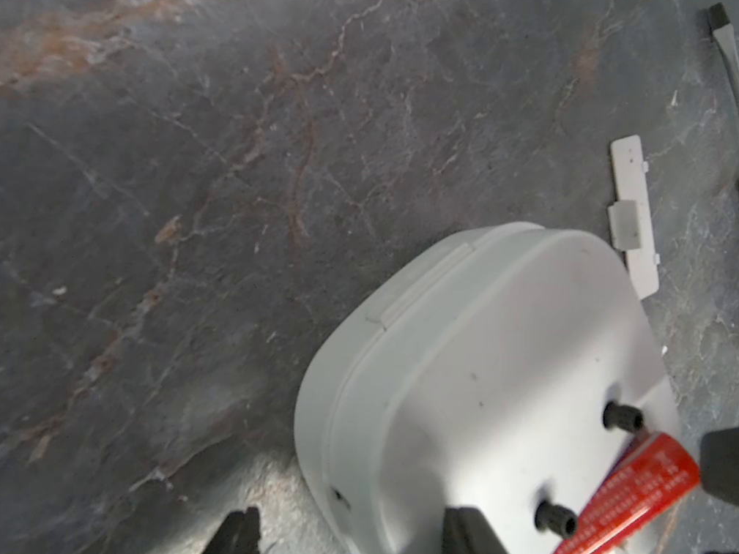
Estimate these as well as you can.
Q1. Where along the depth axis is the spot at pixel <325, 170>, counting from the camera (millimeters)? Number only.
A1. 125

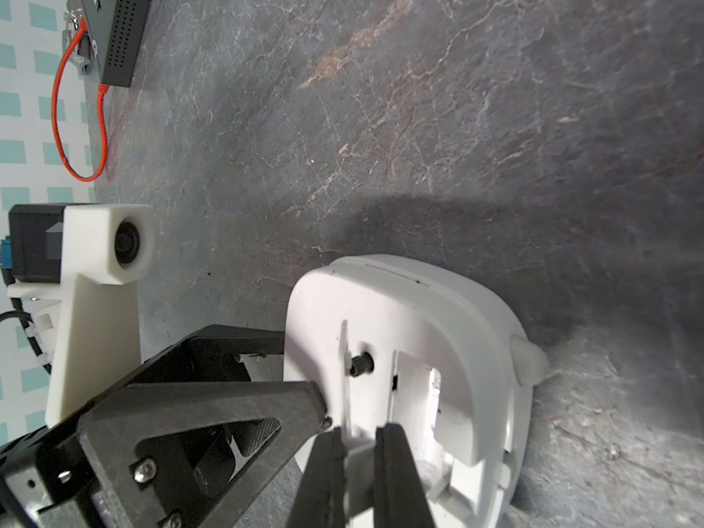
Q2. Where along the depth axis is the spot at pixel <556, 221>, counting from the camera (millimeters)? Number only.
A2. 118

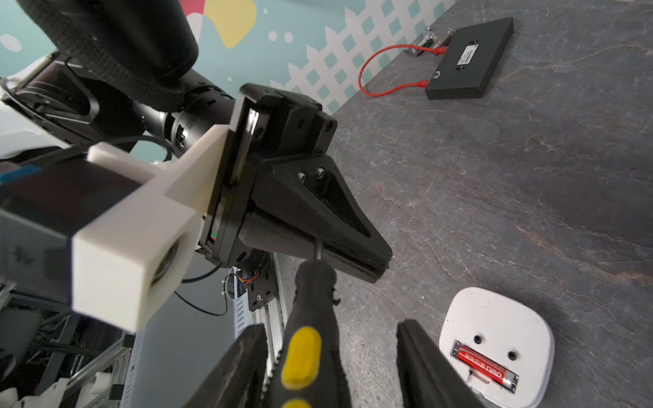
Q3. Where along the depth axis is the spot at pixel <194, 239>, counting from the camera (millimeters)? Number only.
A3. 97

